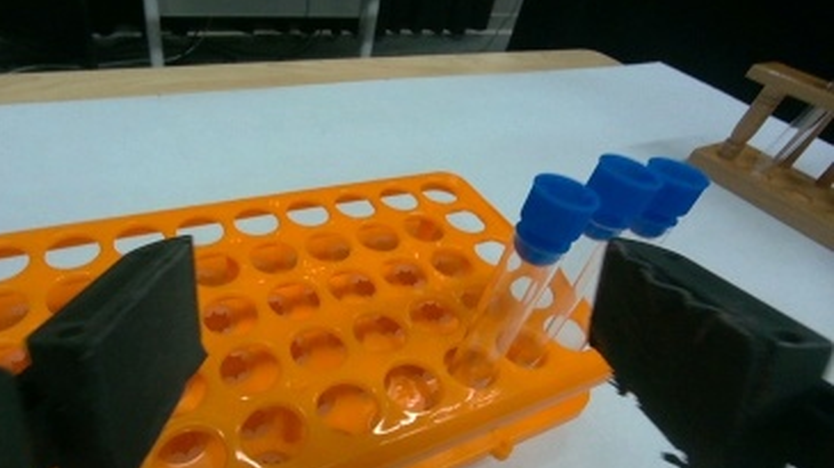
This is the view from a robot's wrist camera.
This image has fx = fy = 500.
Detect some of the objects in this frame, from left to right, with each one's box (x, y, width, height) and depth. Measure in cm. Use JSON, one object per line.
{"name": "test tube with blue cap", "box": [448, 174, 151, 214], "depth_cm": 11.6}
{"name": "test tube with blue cap", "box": [510, 153, 153, 215], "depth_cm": 12.4}
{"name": "test tube with blue cap", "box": [631, 158, 80, 86], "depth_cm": 13.3}
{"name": "wooden test tube rack", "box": [690, 64, 144, 185], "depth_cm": 36.2}

